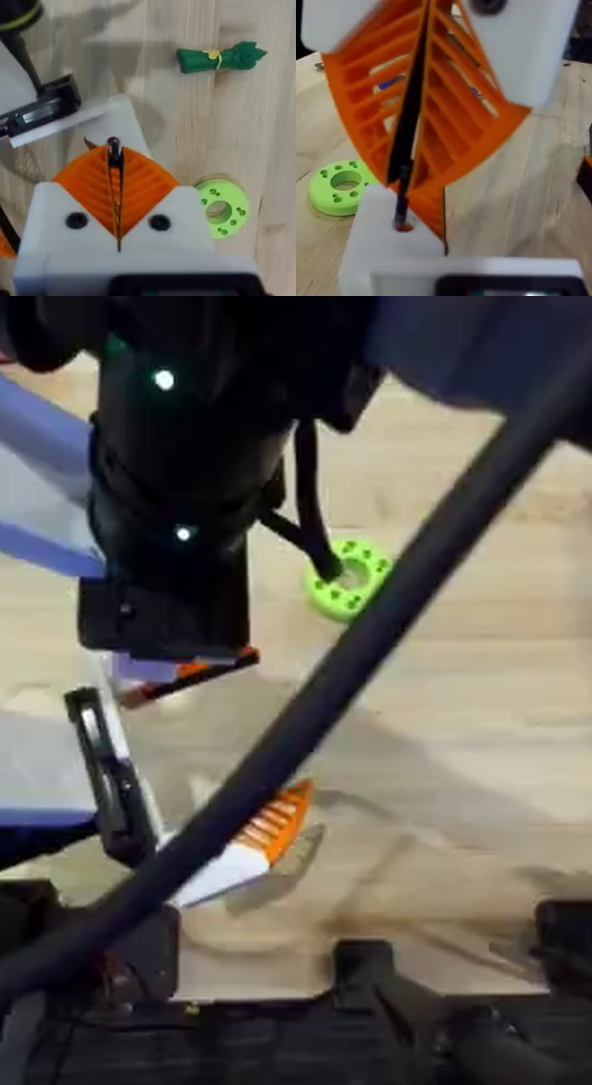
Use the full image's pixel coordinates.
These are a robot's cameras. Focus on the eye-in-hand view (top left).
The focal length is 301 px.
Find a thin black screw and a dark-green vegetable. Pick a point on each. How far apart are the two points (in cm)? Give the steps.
Thin black screw: at (113, 150), depth ≈ 18.6 cm
Dark-green vegetable: at (224, 56), depth ≈ 36.5 cm
Difference in the image plane ≈ 17.5 cm
Depth difference = 36.5 - 18.6 = 17.9 cm
Total distance = sqrt(difference in the image plane^2 + depth difference^2) = sqrt(17.5^2 + 17.9^2) = 25.0 cm
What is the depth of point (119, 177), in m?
0.173
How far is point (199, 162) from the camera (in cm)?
42.1
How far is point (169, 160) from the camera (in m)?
0.419
